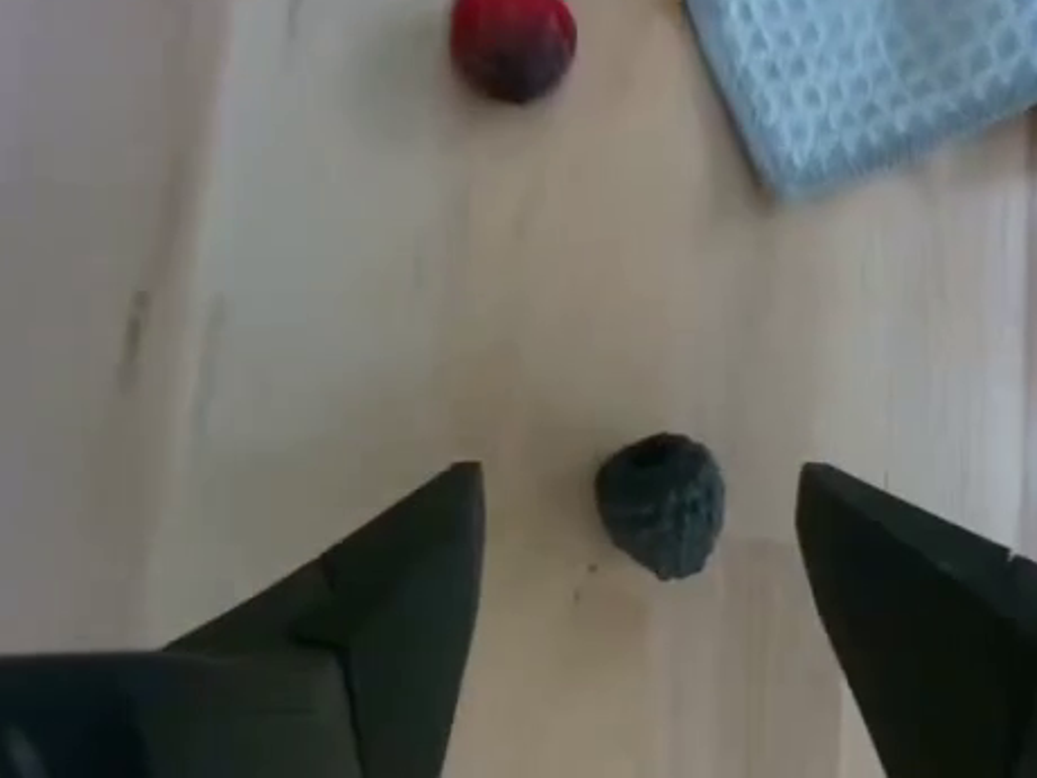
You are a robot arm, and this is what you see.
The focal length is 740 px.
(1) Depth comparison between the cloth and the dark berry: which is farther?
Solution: the cloth
